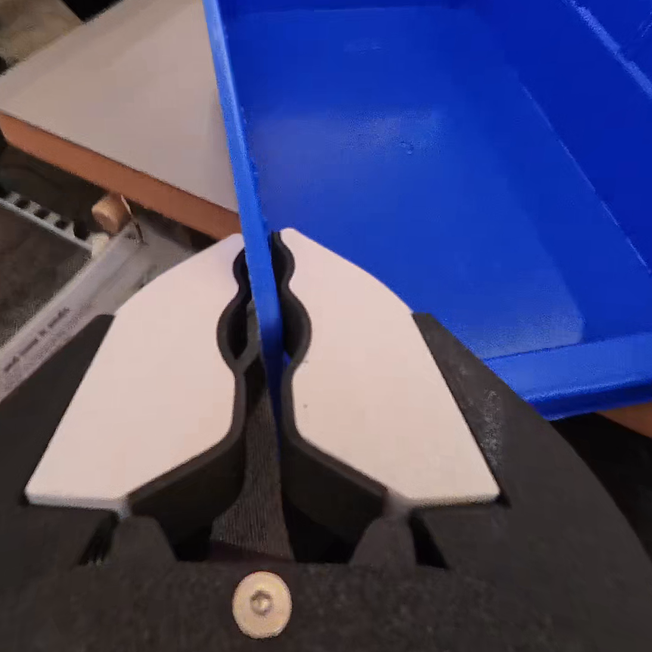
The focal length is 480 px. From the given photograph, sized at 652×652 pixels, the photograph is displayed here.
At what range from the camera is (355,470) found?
0.070 m

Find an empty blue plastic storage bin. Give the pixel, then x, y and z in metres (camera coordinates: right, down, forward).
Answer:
(471,170), at (0.075, -0.084, 0.257)

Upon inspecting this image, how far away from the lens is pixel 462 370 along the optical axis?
0.087m

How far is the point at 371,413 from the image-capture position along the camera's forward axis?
3.07 inches

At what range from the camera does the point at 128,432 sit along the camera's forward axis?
0.071m

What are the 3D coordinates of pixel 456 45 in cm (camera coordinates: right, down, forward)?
(8.2, -18.2, 30.2)

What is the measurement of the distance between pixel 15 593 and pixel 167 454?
23 millimetres

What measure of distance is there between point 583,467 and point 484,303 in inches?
6.17

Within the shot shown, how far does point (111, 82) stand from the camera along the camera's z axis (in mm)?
289

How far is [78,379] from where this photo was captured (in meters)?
0.077

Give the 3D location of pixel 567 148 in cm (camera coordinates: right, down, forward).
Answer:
(13.1, -10.1, 27.4)

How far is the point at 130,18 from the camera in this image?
33.0cm

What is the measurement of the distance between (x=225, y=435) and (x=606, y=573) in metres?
0.049

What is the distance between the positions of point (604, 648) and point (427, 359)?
1.68 inches

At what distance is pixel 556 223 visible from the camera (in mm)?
250
